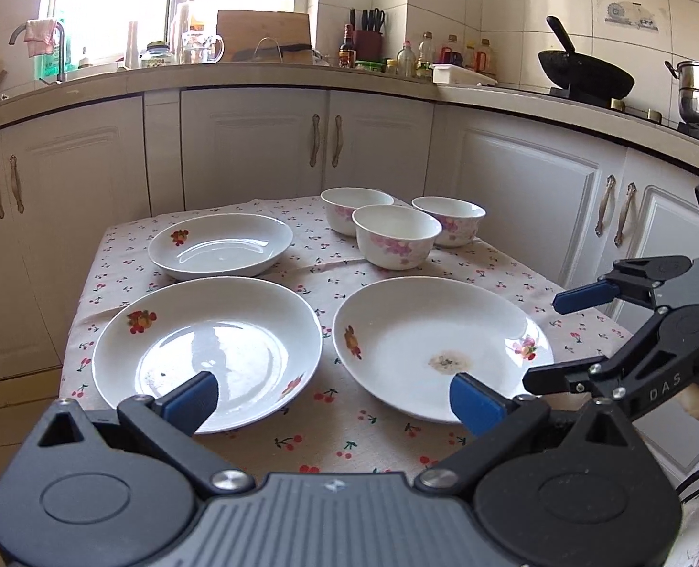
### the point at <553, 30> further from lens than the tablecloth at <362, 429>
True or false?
true

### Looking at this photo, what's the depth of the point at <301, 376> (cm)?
23.0

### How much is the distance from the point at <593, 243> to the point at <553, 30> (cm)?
51.5

